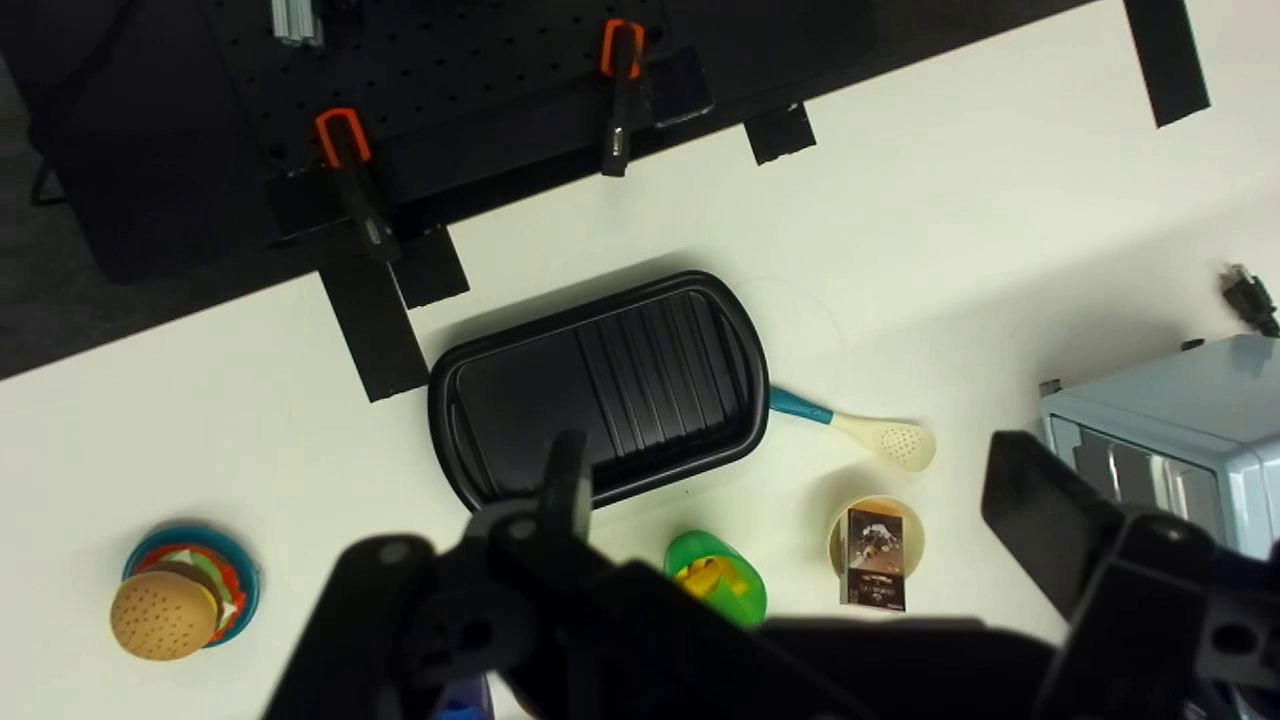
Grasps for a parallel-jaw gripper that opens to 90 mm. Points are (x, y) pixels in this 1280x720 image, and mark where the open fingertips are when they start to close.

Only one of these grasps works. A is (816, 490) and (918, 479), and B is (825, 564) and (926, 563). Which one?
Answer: B

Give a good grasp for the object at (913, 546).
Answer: [[824, 562], [927, 553]]

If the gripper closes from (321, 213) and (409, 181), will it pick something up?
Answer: Yes

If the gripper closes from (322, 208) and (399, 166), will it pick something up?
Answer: Yes

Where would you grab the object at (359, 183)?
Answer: [[331, 194], [391, 178]]

